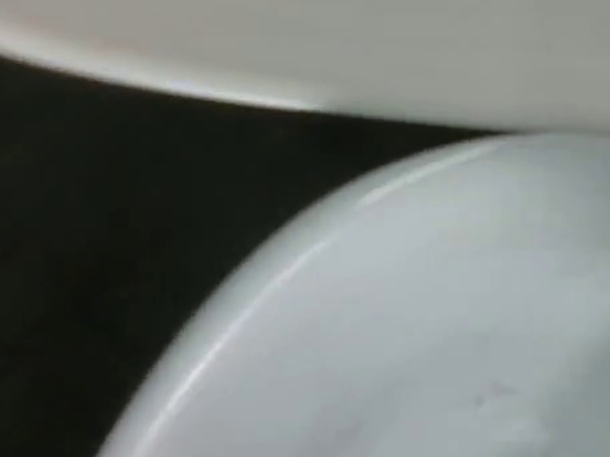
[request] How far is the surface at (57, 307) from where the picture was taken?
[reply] 14.3 centimeters
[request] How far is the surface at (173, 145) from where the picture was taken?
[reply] 13.7 centimeters
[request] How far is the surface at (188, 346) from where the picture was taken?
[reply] 13.1 centimeters
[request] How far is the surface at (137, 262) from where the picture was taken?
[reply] 14.1 centimeters
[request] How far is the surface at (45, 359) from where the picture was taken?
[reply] 14.5 centimeters
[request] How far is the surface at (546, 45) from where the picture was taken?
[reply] 13.0 centimeters
